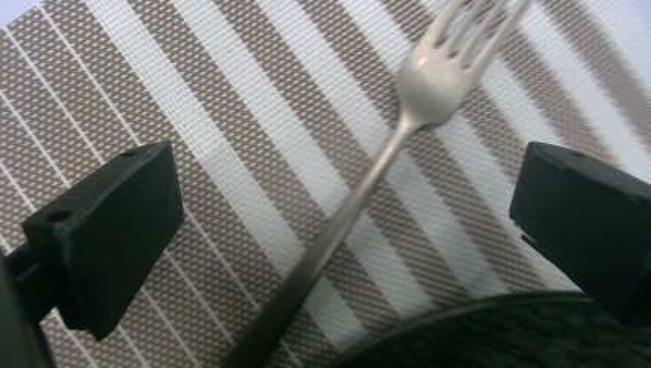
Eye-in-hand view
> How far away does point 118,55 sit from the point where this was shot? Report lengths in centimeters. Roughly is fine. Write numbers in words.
eleven centimetres
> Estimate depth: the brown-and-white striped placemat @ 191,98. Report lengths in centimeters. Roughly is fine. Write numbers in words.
eleven centimetres
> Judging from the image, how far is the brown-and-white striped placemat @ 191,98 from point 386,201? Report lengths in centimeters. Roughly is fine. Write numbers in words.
seven centimetres
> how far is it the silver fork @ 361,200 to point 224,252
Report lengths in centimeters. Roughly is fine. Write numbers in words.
five centimetres
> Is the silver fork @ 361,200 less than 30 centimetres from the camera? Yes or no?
yes
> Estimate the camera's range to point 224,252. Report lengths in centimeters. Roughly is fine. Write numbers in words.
eleven centimetres
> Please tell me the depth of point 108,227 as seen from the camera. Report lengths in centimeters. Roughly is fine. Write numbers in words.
six centimetres
